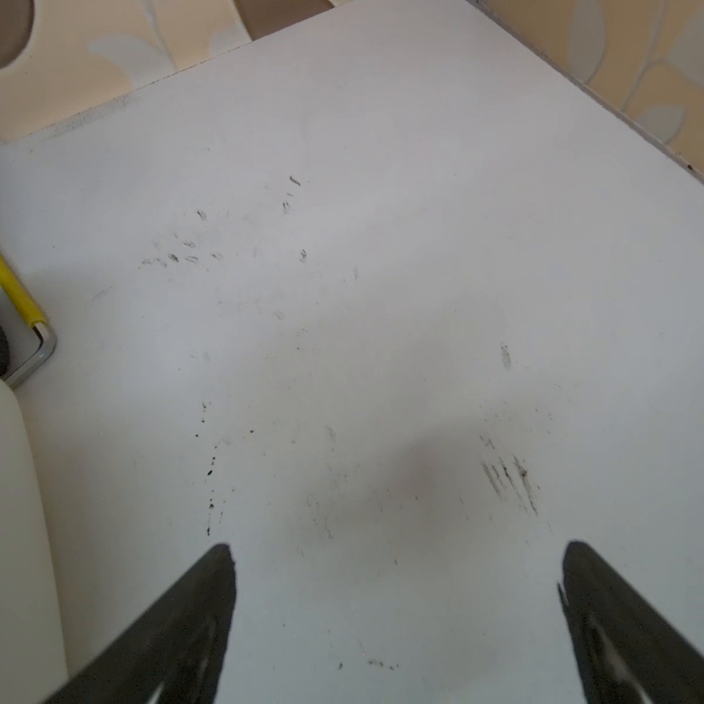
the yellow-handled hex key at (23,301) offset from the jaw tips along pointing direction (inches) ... 7.0
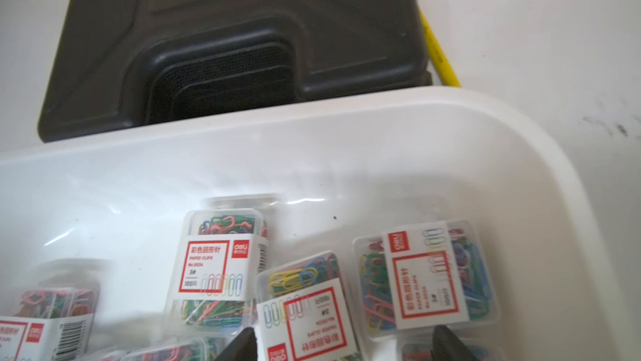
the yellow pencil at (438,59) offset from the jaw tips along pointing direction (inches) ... 5.8
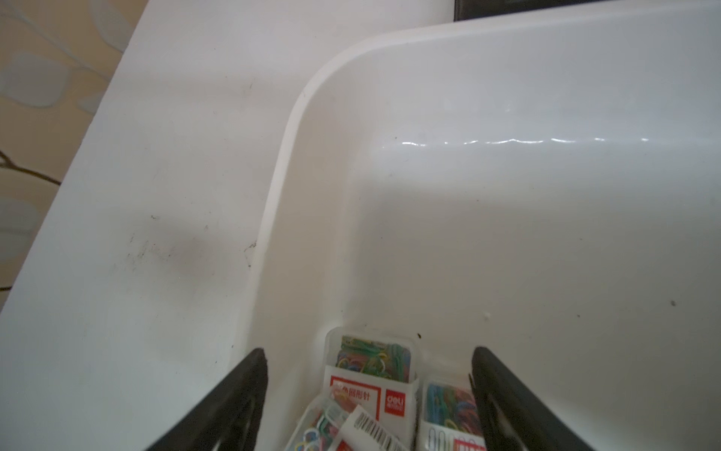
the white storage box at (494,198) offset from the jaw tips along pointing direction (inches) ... 3.4
